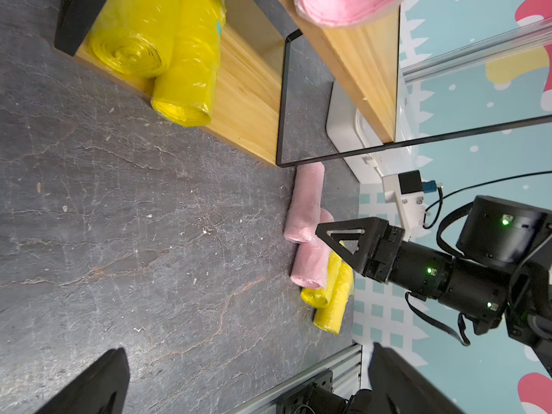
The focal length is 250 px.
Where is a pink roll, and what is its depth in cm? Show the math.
Location: (303, 213)
Edges: (298, 242), (314, 163)
Size in the image = sqrt((314 - 298)^2 + (242 - 163)^2) = 81 px
True size ≈ 13.1 cm
Depth = focal length * true size / size in the image = 250 * 13.1 / 81 = 40.4 cm
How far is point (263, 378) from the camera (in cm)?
38.2
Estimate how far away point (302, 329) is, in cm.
46.7
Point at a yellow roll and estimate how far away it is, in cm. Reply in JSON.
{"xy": [134, 29], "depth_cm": 18.3}
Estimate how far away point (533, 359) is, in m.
0.492
